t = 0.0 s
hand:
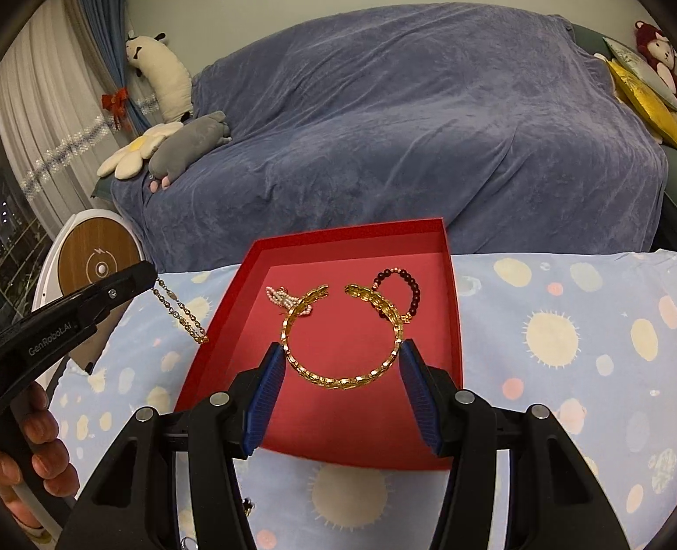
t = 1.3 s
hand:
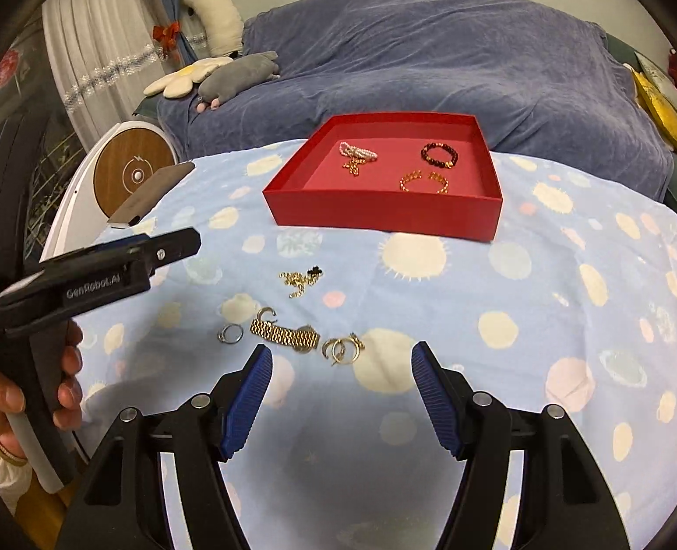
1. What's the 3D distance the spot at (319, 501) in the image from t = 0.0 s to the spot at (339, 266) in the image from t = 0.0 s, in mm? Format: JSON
{"result_mm": 262}
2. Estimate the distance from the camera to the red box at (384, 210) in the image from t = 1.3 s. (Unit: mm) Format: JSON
{"result_mm": 246}
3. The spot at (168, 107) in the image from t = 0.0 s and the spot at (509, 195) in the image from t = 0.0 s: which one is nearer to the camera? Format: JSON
{"result": "spot at (509, 195) in the image from t = 0.0 s"}
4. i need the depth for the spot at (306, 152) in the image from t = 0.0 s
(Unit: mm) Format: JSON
{"result_mm": 707}
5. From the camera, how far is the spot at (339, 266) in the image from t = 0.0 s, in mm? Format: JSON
{"result_mm": 336}
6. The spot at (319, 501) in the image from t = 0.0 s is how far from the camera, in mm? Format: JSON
{"result_mm": 158}
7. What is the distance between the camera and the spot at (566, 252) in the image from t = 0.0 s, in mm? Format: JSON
{"result_mm": 567}
